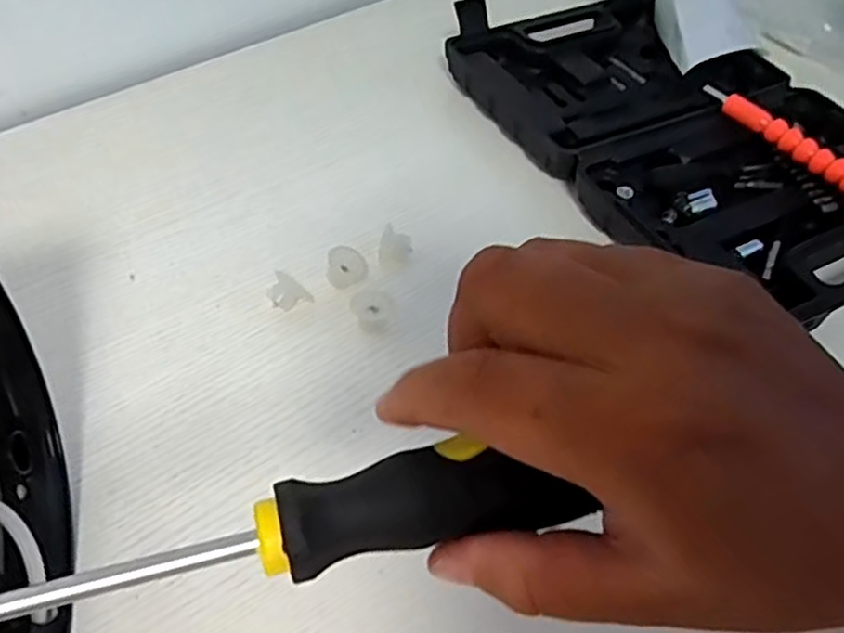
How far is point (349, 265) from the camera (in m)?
0.406
